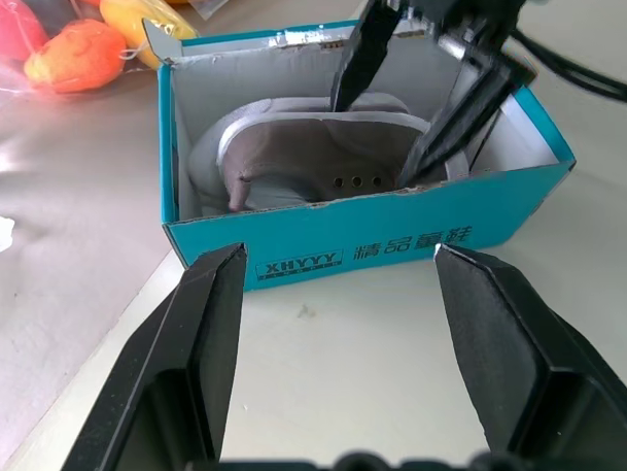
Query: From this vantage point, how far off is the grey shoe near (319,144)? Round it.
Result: roughly 0.22 metres
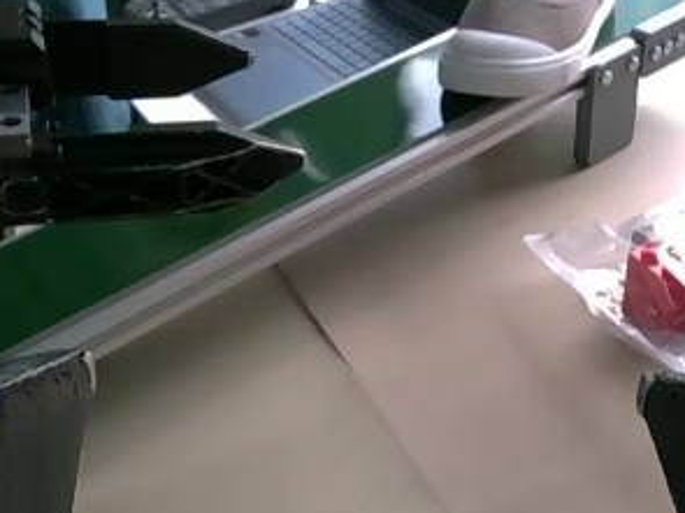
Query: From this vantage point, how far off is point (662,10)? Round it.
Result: roughly 0.59 metres
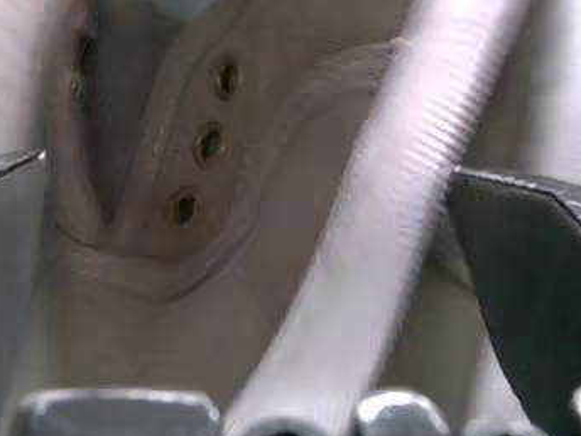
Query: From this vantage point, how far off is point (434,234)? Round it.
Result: roughly 0.10 metres
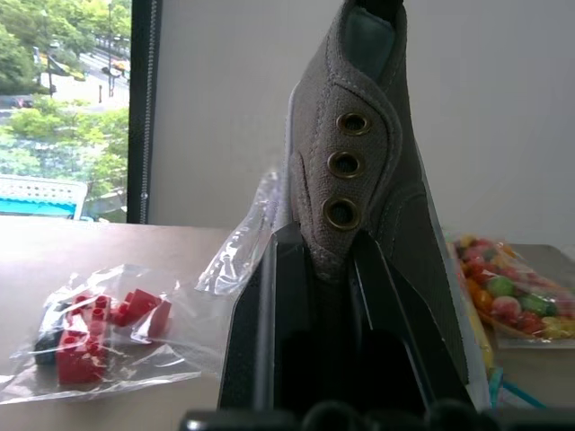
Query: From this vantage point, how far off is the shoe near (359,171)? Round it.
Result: roughly 0.08 metres
